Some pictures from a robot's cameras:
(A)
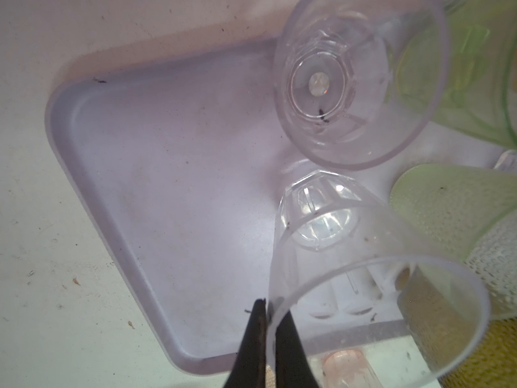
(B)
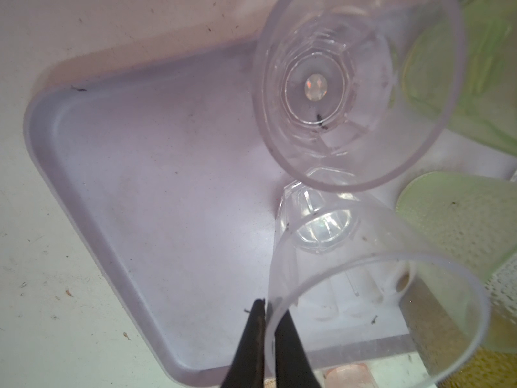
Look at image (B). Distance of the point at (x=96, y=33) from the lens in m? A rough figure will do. 0.12 metres.
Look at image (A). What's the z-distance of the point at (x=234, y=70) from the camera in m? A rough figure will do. 0.14 metres.
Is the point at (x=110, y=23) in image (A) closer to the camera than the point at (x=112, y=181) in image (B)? Yes.
